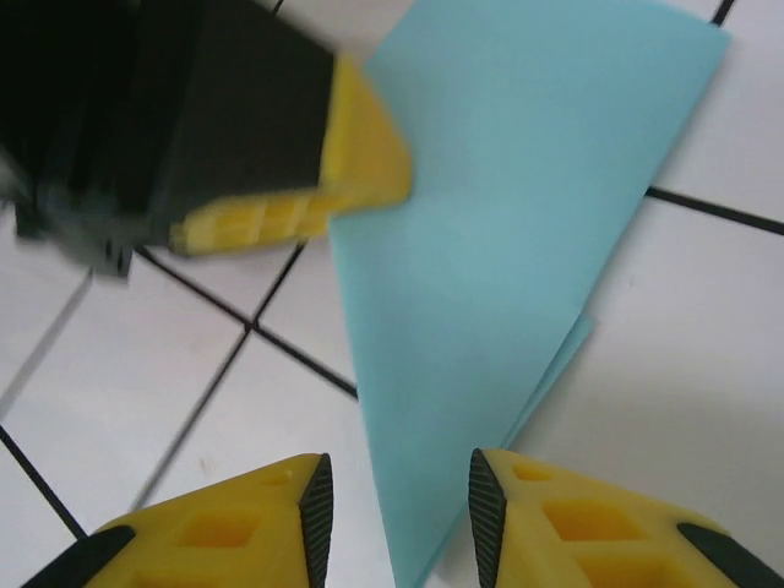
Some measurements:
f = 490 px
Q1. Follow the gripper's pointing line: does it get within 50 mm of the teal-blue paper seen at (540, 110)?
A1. no

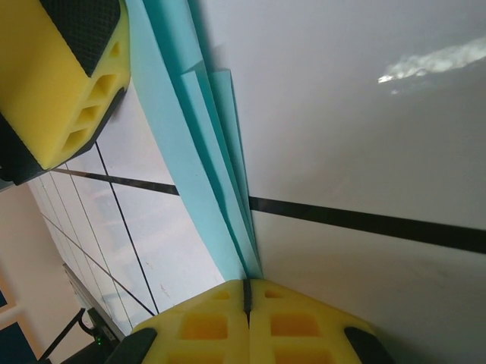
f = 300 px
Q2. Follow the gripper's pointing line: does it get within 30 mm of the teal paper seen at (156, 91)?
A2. no

